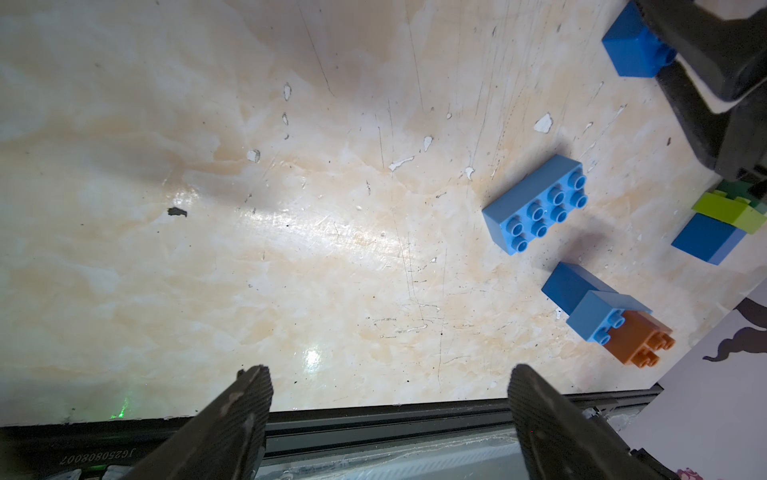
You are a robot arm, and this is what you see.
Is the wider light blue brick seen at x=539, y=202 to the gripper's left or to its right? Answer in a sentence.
Horizontally, the wider light blue brick seen at x=539, y=202 is offset from the gripper to the right.
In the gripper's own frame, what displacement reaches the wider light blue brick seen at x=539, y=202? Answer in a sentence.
In the end effector's own frame, reaching the wider light blue brick seen at x=539, y=202 takes a move of 9.8 centimeters right, 2.6 centimeters up and 9.8 centimeters forward.
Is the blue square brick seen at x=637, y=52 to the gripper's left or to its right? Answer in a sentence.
Horizontally, the blue square brick seen at x=637, y=52 is offset from the gripper to the right.
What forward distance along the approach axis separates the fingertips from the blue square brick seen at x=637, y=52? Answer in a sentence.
Depth-wise, along the approach, the blue square brick seen at x=637, y=52 lies in front of the fingers by 10.9 centimeters.
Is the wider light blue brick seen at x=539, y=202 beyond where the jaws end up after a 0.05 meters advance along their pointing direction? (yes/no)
Yes.
